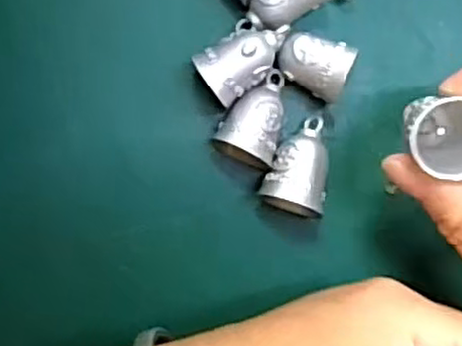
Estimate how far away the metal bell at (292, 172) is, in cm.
26.4
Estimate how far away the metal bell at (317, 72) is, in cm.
26.7
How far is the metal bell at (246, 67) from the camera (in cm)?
26.9
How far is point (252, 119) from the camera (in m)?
0.256
